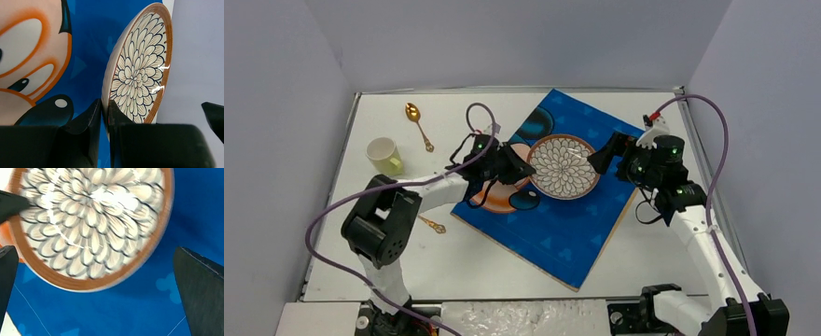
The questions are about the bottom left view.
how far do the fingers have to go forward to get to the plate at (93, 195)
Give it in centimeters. Roughly 13 cm.
